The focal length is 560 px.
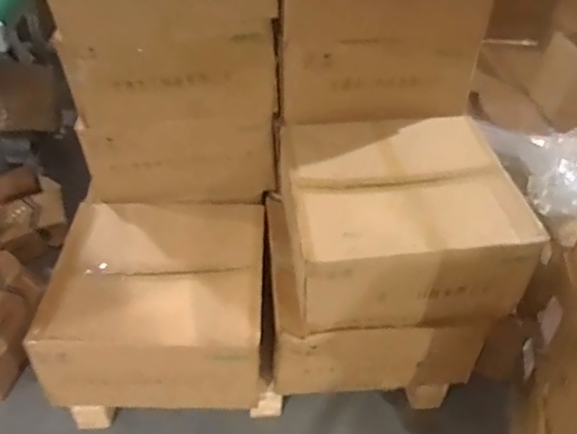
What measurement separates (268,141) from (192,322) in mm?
560

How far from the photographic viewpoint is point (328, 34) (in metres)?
1.463

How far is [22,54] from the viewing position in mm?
2418

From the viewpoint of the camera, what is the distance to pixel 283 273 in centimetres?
157.1

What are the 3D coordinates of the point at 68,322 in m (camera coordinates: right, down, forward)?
(-0.541, 0.259, 1.383)

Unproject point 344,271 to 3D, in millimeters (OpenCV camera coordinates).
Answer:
(127, 123, 1276)

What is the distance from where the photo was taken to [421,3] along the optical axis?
143.3cm

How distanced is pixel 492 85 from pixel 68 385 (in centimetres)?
190.7

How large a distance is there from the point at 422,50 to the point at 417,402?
3.283 feet

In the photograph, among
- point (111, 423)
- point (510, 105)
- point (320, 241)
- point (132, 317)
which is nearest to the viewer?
point (320, 241)

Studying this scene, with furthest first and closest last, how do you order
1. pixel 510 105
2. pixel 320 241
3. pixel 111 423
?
pixel 510 105, pixel 111 423, pixel 320 241

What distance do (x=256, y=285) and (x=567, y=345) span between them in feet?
2.525

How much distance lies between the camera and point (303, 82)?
1.537 meters

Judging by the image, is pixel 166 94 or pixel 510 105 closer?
pixel 166 94

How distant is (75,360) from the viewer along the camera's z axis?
143.8 cm

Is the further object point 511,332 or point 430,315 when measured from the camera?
point 511,332

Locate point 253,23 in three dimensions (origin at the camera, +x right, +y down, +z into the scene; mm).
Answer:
(-88, -484, 1407)

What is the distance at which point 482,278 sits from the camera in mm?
1317

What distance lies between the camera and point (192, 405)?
1494 mm

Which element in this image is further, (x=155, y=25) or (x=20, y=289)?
(x=20, y=289)

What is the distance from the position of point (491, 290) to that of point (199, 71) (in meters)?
0.916

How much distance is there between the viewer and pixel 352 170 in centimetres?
153.8

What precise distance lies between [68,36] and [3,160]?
96.0 cm
